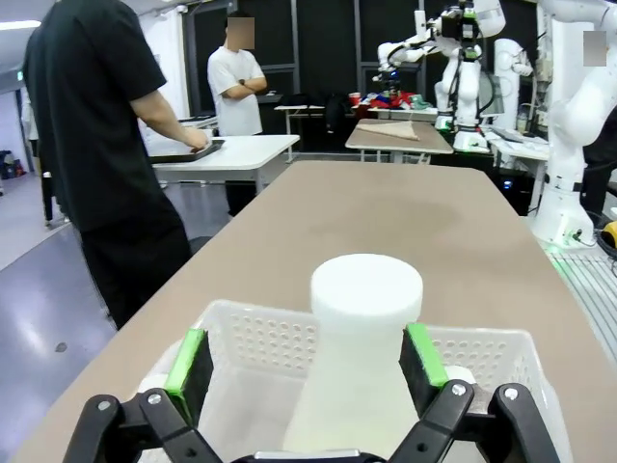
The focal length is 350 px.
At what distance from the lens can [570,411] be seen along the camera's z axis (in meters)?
0.236

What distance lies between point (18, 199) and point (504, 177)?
21.357 feet

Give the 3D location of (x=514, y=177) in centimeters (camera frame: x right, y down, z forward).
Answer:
(176.4, -50.7, 258.1)

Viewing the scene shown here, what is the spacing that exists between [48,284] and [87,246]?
5.790 ft

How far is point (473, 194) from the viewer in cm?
77.3

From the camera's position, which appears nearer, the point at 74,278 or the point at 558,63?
the point at 74,278

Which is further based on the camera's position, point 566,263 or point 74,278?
point 74,278

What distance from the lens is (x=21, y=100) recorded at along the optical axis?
15.546 ft

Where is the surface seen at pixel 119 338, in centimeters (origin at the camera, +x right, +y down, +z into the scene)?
(-22.5, 12.0, 36.4)

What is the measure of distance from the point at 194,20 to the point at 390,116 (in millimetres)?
3652

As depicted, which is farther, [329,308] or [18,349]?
[18,349]

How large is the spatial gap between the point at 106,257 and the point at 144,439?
106.7 cm

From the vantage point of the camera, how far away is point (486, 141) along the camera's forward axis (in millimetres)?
1877

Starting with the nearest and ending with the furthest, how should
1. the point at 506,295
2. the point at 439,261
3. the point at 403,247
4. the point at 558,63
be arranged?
the point at 506,295 → the point at 439,261 → the point at 403,247 → the point at 558,63

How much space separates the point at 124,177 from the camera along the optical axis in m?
0.853

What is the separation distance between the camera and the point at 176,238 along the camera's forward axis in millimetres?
1055

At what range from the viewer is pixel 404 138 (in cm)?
198.5

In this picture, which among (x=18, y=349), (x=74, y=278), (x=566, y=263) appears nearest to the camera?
(x=566, y=263)

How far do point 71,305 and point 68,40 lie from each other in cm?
187.2

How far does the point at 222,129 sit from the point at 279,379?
2.479m

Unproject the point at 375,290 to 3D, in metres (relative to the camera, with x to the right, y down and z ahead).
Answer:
(0.030, 0.023, 0.148)

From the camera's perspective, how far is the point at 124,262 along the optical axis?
984 mm

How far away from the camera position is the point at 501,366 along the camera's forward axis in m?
0.257
